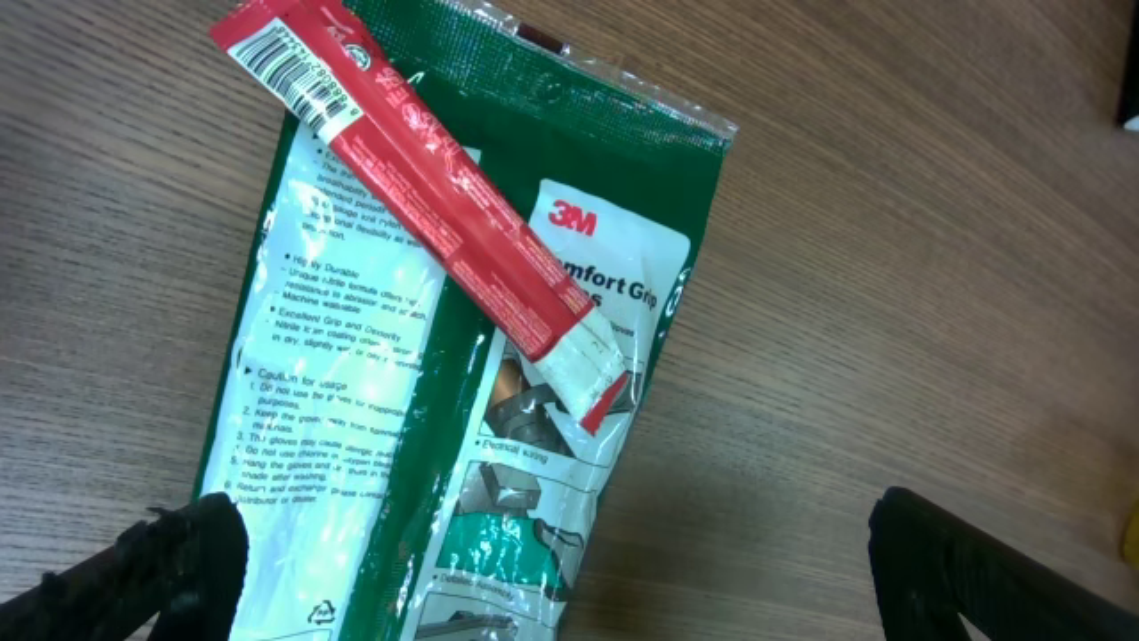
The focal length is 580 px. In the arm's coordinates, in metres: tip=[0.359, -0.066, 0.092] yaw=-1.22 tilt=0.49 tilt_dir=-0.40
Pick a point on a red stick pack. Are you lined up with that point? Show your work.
Red stick pack: pixel (401, 143)
Where the gripper would land: (466, 398)
Gap right in the picture ≈ -0.019 m
Gap up in the picture ≈ 0.075 m
Picture right, in the arm's axes = (cos(yaw), sin(yaw)) = (cos(-1.22), sin(-1.22)) = (0.344, -0.939)
Picture up, in the arm's axes = (-sin(yaw), cos(yaw)) = (0.939, 0.344)
Move = gap right * picture right + gap up * picture up = -0.019 * (0.344, -0.939) + 0.075 * (0.939, 0.344) = (0.064, 0.044) m
New position = tip + move = (0.359, -0.066) + (0.064, 0.044) = (0.423, -0.022) m
Length of the move = sqrt(0.064^2 + 0.044^2) = 0.078 m
Lined up (within 0.02 m)? 0.078 >= 0.02, so no
